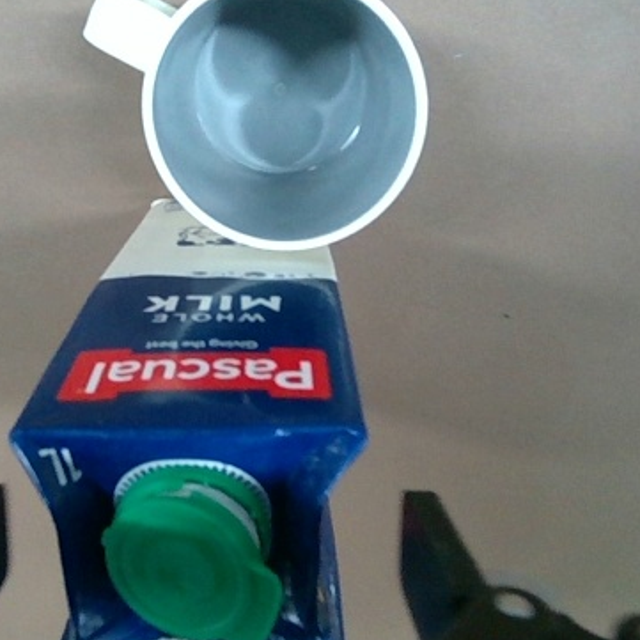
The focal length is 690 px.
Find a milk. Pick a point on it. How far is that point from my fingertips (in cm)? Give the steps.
Where the fingertips would meet: pixel (205, 529), depth ≈ 16.4 cm
Milk: pixel (188, 504), depth ≈ 12.0 cm
Ahead = object depth - fingertip depth = 12.0 - 16.4 = -4.4 cm
Right of the fingertips ≈ 0.0 cm
Down from the fingertips ≈ -2.1 cm
Straight-line distance = √(ahead² + right² + down²) = √((-4.4)² + 0.0² + (-2.1)²) = 4.9 cm
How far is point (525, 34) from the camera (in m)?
0.276
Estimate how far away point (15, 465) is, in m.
0.355
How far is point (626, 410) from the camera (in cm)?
32.9
